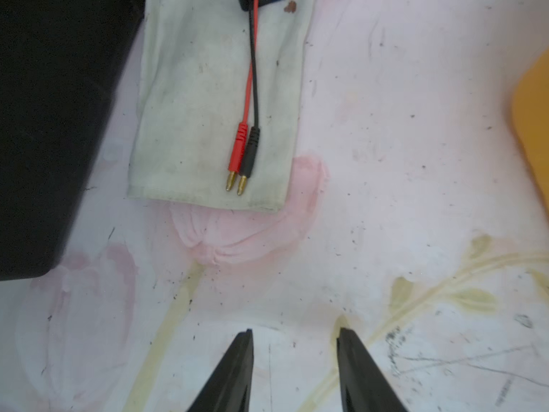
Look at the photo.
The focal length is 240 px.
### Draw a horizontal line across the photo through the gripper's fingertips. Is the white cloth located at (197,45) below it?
no

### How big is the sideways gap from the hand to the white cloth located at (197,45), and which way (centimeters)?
left: 6.9 cm

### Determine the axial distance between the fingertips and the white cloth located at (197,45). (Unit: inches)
~5.3 in

